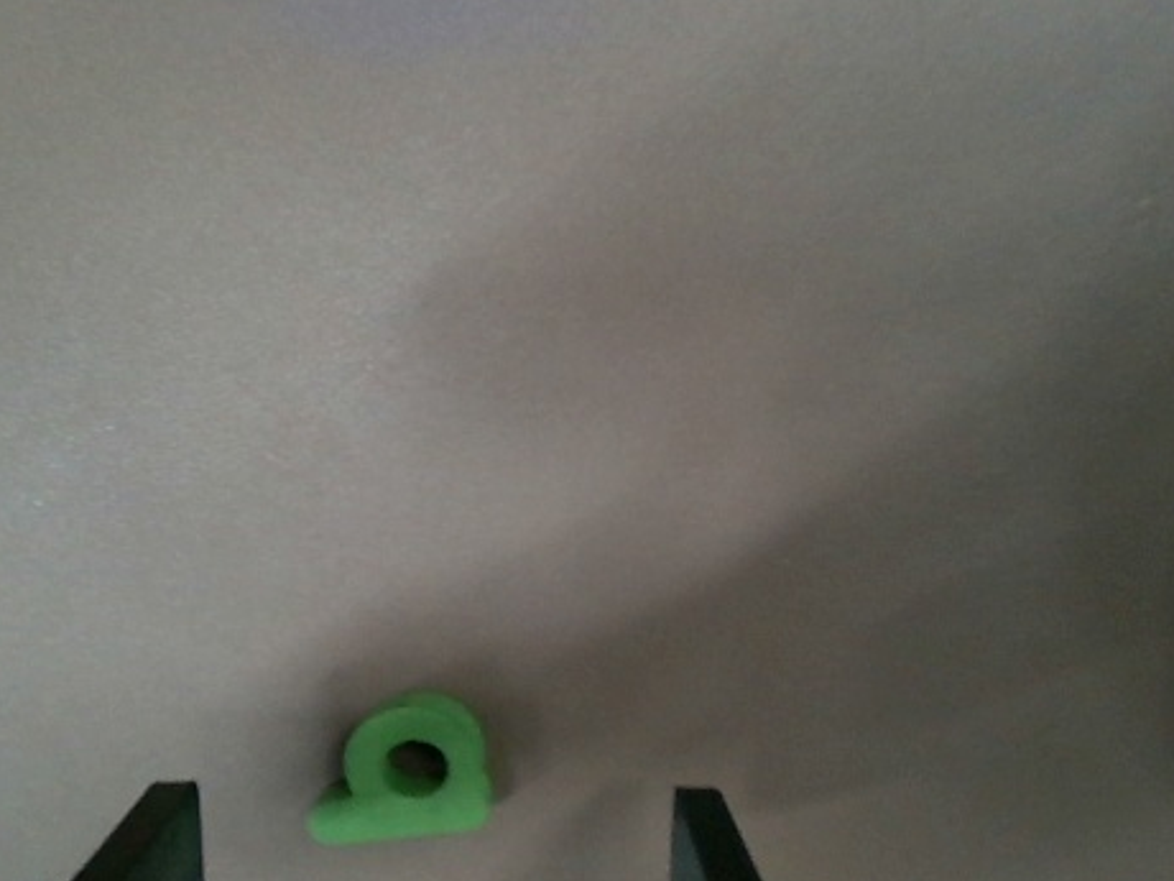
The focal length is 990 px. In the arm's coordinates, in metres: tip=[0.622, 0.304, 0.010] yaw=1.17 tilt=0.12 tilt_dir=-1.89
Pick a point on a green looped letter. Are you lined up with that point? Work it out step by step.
Green looped letter: at (407, 777)
Spot straight below the gripper: (451, 805)
Error right in the image ≈ -0.009 m
Error up in the image ≈ 0.003 m
Image right, in the arm's axes = (cos(yaw), sin(yaw)) = (cos(1.17), sin(1.17)) = (0.390, 0.921)
Image up, in the arm's axes = (-sin(yaw), cos(yaw)) = (-0.921, 0.390)
Move = error right * image right + error up * image up = -0.009 * (0.390, 0.921) + 0.003 * (-0.921, 0.390) = (-0.006, -0.007) m
New position = tip + move = (0.622, 0.304) + (-0.006, -0.007) = (0.616, 0.297) m
Distance to move = sqrt((-0.006)^2 + (-0.007)^2) = 0.009 m
Lined up (within 0.02 m)? 0.009 < 0.02, so yes
